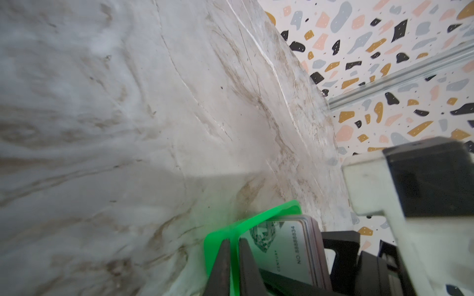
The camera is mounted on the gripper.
lateral move to align with the white VIP card:
Right by 3 centimeters
the bright green tray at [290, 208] lateral offset from jaws:
Right by 5 centimeters
the bright green tray offset from the fingertips along pointing direction:
6 centimeters
forward gap from the fingertips along the tool axis to the white VIP card:
2 centimeters
